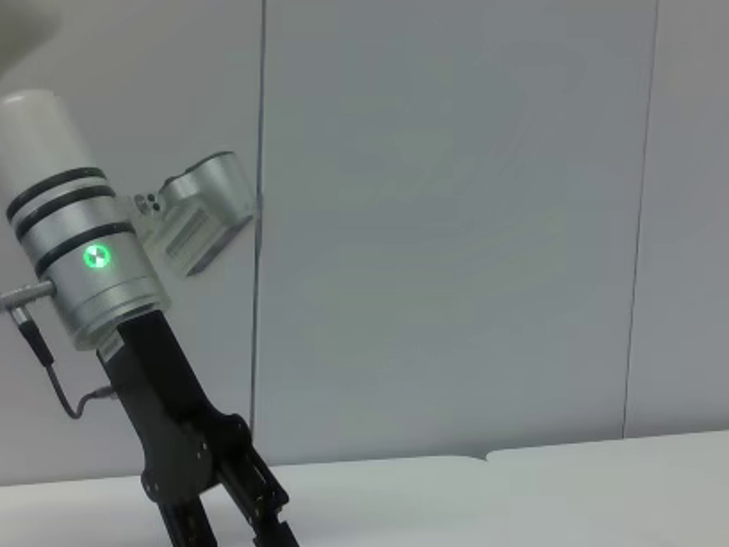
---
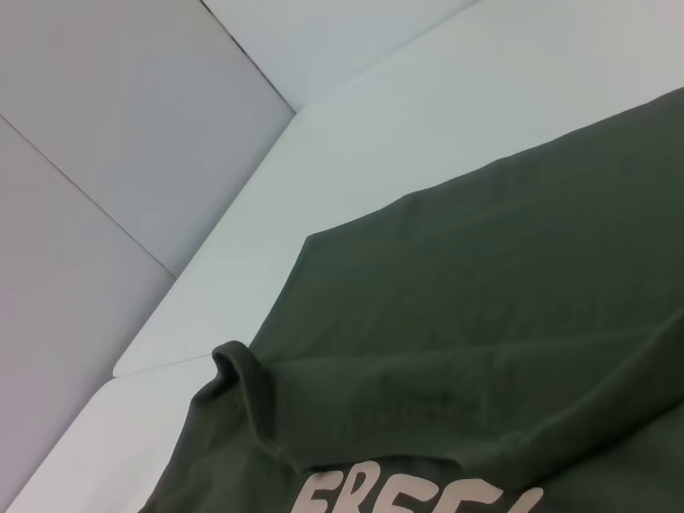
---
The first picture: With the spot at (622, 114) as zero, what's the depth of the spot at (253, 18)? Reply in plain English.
My estimate is -0.172m.
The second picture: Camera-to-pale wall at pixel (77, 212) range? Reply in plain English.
Somewhere near 0.961m.
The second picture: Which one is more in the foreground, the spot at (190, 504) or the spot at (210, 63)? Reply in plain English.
The spot at (190, 504), I think.
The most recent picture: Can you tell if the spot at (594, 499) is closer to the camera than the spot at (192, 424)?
Yes.
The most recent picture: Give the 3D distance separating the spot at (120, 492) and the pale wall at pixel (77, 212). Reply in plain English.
Straight line: 0.446m.
